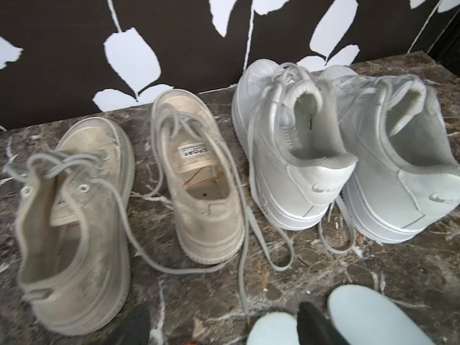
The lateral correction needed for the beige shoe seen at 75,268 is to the left.
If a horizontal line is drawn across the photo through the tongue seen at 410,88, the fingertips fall below it.
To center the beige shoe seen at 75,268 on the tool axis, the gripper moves 0.113 m left and 0.042 m down.
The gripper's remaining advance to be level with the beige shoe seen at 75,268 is 0.064 m.
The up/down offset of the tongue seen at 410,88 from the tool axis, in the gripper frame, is 0.073 m up.
